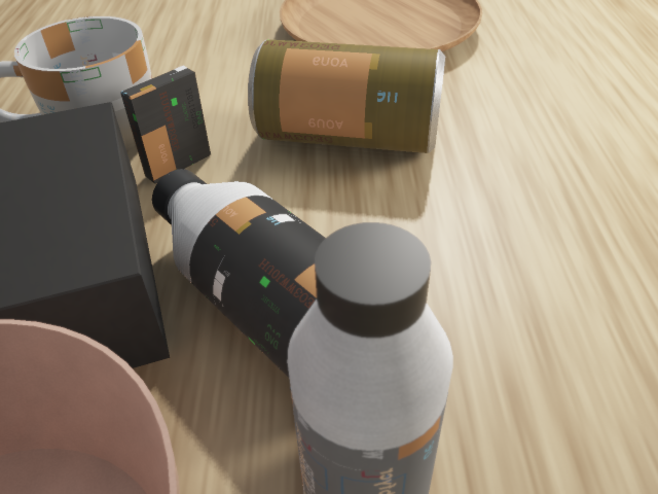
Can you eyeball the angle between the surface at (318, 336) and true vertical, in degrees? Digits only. 25
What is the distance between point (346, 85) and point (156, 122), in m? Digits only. 0.119
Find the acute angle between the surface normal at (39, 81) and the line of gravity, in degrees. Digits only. 89
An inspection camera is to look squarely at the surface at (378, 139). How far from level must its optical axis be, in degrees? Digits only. 22
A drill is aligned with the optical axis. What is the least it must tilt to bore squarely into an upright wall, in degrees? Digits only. 43
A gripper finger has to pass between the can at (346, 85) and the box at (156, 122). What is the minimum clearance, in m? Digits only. 0.030
